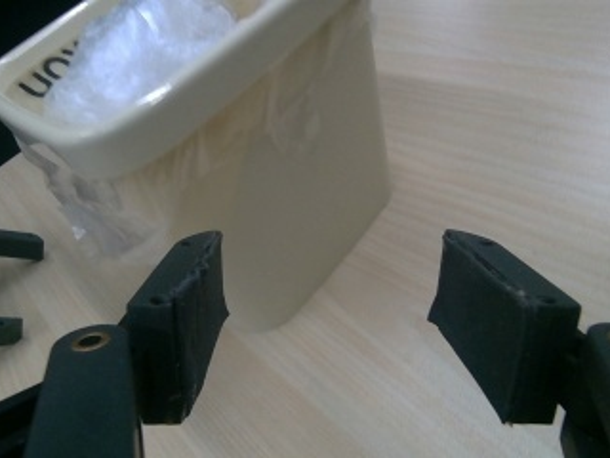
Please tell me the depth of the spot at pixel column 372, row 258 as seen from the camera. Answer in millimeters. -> 246 millimeters.
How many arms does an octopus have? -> An octopus has eight arms.
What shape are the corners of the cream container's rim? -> The corners of the rim are rounded.
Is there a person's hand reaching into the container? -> No, there isn't.
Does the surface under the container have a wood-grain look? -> Yes, it is a pale surface with a streaky wood-grain pattern.
